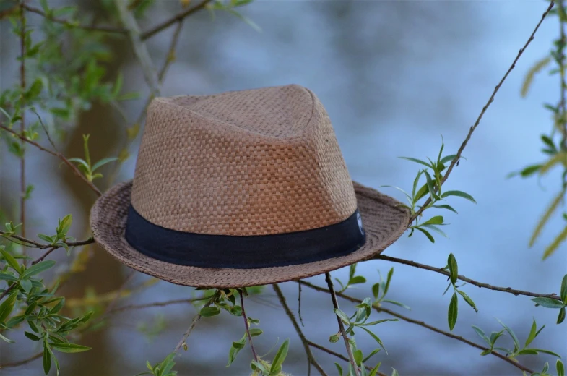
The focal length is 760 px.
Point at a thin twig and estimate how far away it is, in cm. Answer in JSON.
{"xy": [419, 324], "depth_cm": 68.3}
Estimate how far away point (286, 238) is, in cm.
64.0
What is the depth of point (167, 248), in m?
0.65
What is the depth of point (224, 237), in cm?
63.6
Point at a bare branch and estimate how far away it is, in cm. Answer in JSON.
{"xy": [464, 278], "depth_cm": 61.4}
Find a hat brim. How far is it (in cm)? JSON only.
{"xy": [116, 245], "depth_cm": 68.0}
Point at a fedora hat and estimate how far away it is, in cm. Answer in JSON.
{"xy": [242, 193], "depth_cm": 63.3}
